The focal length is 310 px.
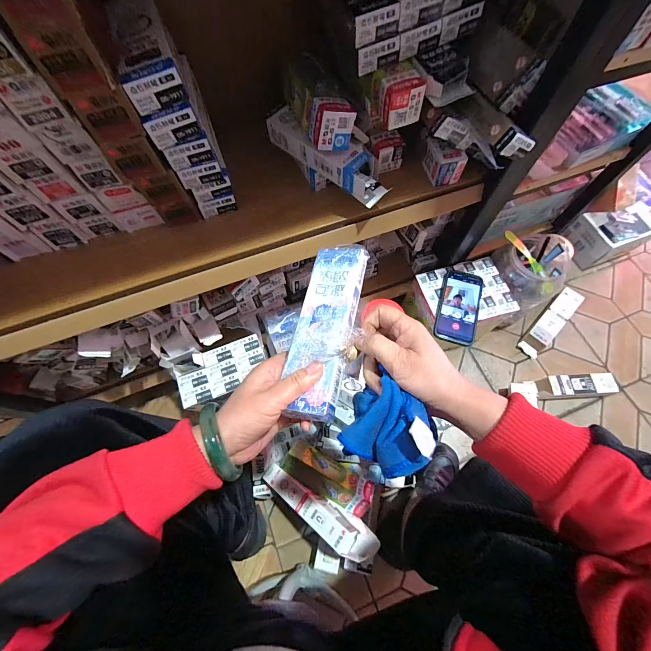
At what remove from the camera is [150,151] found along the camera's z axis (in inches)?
13.49

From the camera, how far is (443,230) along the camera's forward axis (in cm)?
66.6

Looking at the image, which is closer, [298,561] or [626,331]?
[298,561]

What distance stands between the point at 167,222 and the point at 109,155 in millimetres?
117

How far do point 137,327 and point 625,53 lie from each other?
769 millimetres

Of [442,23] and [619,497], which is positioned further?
[442,23]

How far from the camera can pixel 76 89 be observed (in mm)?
271

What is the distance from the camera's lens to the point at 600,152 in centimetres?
57.5

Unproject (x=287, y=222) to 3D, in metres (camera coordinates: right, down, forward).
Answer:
(-0.063, -0.171, 0.511)

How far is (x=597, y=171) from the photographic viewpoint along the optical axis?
2.193ft

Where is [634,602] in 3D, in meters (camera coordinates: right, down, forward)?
(0.201, 0.180, 0.200)

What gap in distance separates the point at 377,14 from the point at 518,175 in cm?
31.6

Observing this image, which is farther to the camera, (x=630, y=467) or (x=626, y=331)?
(x=626, y=331)

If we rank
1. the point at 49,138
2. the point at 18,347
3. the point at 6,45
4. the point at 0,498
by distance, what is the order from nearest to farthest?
the point at 6,45, the point at 0,498, the point at 49,138, the point at 18,347

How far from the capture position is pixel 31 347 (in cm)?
42.8

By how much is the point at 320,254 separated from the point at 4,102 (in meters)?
0.316

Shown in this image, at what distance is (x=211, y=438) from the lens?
268 mm

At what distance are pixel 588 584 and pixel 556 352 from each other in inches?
27.22

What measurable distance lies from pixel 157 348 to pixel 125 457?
1.087 ft

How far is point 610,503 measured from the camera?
0.728 ft

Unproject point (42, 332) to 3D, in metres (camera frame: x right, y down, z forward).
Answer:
(-0.389, 0.010, 0.423)

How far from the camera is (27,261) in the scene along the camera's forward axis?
0.453 m

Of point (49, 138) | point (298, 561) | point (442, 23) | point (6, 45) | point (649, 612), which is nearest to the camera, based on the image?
point (649, 612)
